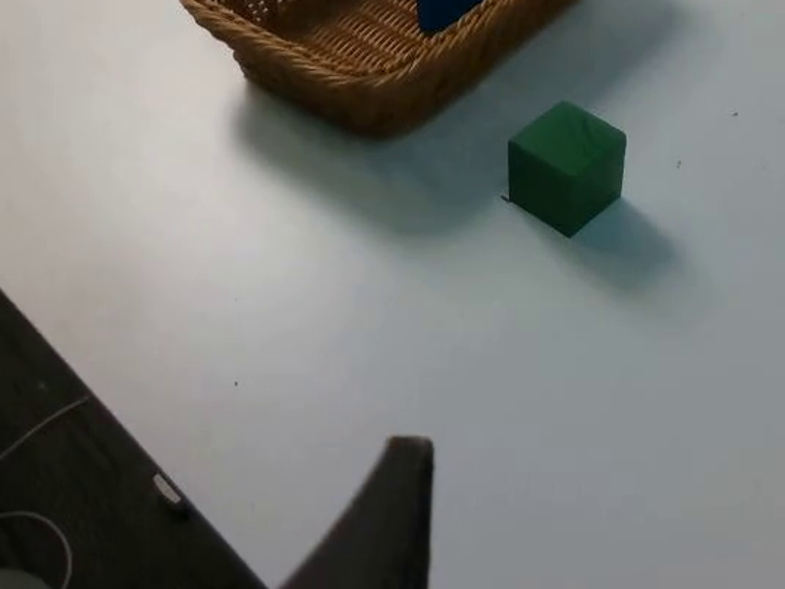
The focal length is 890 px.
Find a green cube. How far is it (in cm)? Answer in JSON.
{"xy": [568, 154], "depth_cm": 50.3}
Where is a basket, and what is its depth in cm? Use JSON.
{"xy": [311, 2], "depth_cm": 68.0}
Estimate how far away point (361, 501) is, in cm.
9.7
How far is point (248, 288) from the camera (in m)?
0.51
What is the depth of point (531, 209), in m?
0.54
